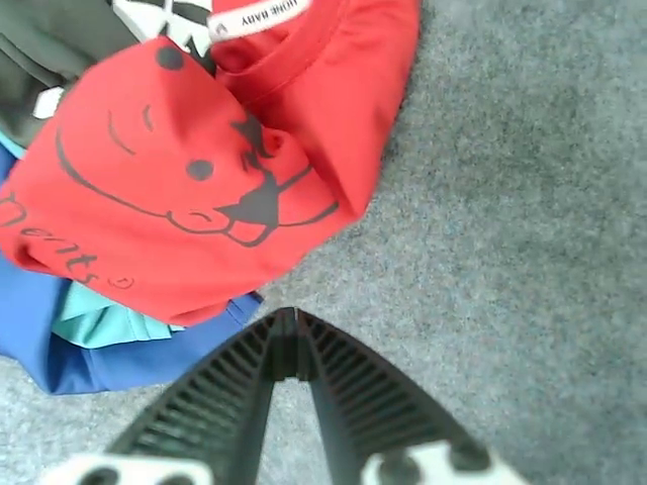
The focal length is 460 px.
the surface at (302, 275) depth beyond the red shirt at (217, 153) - 0.088 metres
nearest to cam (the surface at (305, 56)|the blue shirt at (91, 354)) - the surface at (305, 56)
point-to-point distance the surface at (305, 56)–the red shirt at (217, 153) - 0.074 metres
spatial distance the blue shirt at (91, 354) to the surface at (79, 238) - 0.093 metres
